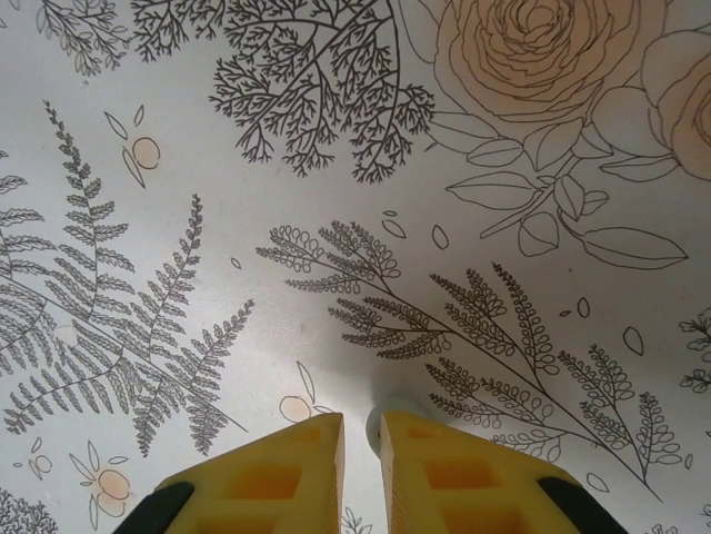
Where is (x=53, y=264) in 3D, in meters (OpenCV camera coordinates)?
(-0.082, -0.001, 0.115)

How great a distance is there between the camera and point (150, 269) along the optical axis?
11.1cm

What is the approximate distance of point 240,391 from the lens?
4.51 inches

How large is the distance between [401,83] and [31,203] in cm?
9.9

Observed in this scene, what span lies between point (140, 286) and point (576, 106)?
0.110 m

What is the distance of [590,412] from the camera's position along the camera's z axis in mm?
99

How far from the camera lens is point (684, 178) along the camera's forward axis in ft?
0.278

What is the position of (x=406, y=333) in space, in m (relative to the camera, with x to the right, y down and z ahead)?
(0.011, 0.016, 0.103)

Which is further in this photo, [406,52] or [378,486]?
[378,486]

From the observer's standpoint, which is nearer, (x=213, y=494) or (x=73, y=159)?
(x=213, y=494)

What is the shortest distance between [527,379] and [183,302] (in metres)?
0.086

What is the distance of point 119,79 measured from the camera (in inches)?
3.94

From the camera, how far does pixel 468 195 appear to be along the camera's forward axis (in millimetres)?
93

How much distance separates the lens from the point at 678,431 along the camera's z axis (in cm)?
9.7

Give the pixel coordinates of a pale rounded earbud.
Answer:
(378,424)

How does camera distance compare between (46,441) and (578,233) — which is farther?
(46,441)

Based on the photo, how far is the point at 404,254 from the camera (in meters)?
0.098

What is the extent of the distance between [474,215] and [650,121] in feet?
0.123
